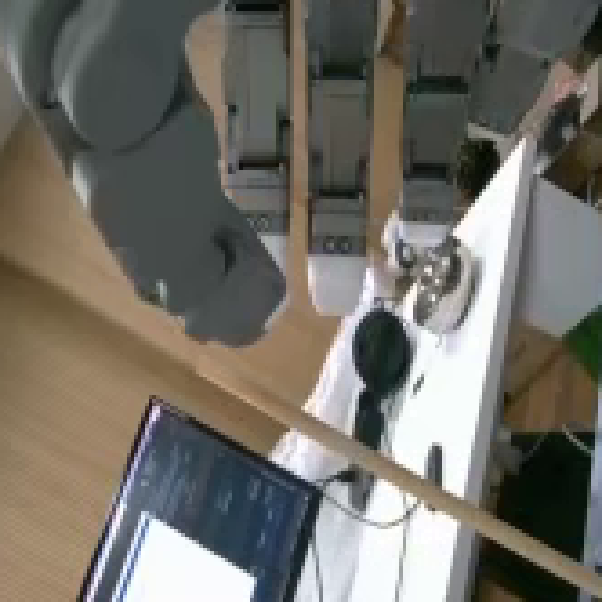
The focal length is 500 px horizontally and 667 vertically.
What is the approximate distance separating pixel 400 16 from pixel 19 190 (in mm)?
2368

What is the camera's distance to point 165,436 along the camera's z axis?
87.9 cm

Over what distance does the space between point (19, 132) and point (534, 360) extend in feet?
8.687

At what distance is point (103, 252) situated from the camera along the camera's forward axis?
8.343ft

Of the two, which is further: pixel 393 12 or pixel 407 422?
pixel 393 12

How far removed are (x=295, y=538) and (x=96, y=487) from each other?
1.934m

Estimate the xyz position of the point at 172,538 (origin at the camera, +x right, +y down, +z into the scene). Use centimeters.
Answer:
(-21.5, 29.9, 84.3)

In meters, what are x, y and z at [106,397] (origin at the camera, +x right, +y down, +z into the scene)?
(-0.989, 0.368, 2.555)

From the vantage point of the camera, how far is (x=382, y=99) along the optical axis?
3.272 m

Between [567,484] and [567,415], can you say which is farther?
[567,415]

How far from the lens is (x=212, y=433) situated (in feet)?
2.880

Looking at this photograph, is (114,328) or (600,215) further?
(114,328)

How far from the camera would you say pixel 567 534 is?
75.4 cm

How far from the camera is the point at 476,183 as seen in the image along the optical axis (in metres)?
2.950

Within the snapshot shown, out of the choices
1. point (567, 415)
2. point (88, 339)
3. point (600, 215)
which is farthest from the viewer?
point (88, 339)

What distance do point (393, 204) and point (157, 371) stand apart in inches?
62.54

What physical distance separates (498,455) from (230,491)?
530 mm

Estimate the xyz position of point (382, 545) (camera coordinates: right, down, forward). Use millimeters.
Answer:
(118, 266, 725)

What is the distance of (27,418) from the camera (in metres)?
2.475

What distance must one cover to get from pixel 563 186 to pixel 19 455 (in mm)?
2612

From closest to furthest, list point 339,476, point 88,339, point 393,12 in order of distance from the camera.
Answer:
point 339,476
point 88,339
point 393,12

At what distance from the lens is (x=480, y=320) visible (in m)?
0.625

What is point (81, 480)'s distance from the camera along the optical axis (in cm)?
244.3
